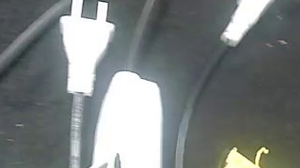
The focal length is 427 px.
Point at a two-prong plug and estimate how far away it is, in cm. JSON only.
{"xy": [86, 46], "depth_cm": 20.7}
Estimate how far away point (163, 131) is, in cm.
20.8
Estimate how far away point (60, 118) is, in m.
0.196
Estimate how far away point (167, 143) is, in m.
0.206
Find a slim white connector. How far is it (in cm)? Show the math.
Position in the image: (250, 10)
Endpoints: (238, 0), (259, 17)
Size in the image = sqrt((259 - 238)^2 + (17 - 0)^2) = 27 px
True size: about 1.7 cm
Depth = focal length * true size / size in the image = 427 * 1.7 / 27 = 26.9 cm
